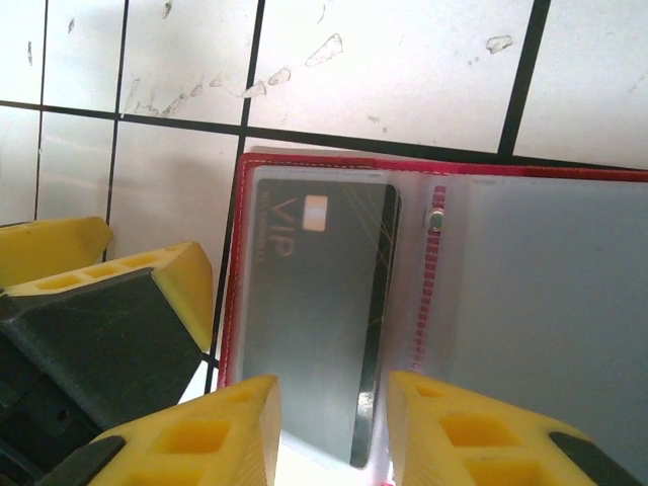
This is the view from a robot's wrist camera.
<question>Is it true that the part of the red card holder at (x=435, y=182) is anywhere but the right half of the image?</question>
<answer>no</answer>
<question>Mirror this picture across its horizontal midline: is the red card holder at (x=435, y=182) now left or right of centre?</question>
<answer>right</answer>
